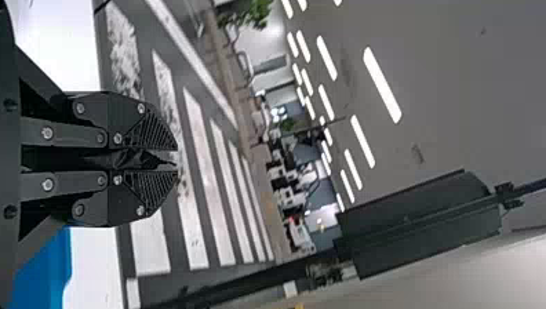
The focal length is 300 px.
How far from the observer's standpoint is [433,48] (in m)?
2.979

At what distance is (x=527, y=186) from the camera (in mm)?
1316

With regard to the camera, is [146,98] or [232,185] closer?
[146,98]

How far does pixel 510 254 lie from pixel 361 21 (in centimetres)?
370.5

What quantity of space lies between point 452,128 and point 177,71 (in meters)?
3.254

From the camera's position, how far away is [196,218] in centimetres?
284.6

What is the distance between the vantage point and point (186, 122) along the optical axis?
11.551 feet

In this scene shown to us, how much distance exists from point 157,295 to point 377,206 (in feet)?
4.651

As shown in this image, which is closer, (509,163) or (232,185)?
(509,163)

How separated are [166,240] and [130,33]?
1.927 meters

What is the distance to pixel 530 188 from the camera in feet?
4.306

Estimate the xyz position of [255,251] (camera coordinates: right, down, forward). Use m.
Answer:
(-0.274, 1.548, 4.740)

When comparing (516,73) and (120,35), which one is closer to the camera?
(516,73)

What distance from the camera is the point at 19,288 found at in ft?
0.830

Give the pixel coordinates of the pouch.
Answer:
(137, 159)

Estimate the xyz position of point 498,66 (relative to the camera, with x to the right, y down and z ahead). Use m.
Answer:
(1.683, -0.654, 2.234)

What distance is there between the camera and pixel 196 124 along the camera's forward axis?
3868 millimetres

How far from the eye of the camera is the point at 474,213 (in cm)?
134.0
